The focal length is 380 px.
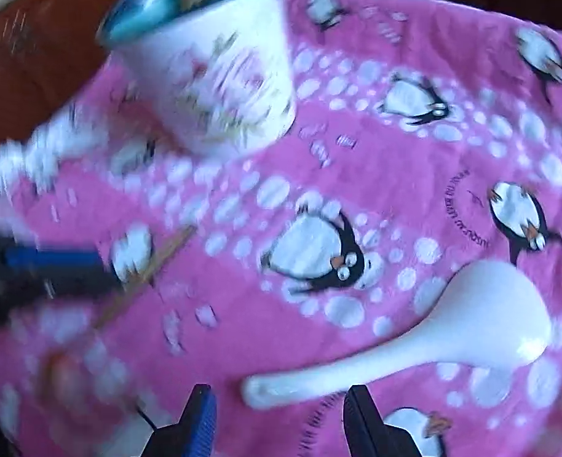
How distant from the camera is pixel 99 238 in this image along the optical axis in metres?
0.245

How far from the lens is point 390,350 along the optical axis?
14.9 centimetres

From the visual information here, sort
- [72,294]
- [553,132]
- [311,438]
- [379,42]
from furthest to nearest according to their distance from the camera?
1. [379,42]
2. [553,132]
3. [72,294]
4. [311,438]

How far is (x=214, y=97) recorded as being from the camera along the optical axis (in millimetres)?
216

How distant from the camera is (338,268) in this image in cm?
18.4

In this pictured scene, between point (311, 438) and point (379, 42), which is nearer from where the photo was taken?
point (311, 438)

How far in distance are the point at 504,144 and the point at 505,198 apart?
4.7cm

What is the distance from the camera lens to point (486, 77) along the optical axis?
230 mm

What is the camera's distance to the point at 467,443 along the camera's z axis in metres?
0.116

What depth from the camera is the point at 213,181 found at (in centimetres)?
25.0

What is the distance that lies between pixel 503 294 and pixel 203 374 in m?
0.144

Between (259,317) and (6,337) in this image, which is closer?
(259,317)

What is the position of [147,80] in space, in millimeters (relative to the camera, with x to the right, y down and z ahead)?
(-77, -92, 206)

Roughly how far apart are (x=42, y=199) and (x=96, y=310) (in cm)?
17.1

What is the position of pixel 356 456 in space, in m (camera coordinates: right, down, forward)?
(0.022, 0.061, 0.089)

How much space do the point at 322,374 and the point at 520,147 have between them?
188 mm

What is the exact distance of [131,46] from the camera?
0.601 feet

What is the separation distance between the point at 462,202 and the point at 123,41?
0.205 meters

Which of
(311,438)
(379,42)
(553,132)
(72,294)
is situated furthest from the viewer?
(379,42)

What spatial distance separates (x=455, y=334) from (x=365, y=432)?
0.079m

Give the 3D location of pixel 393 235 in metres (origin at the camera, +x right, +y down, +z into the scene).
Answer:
(0.057, 0.003, 0.188)

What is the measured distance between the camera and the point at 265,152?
25.7cm

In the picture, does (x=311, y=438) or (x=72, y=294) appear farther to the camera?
(x=72, y=294)
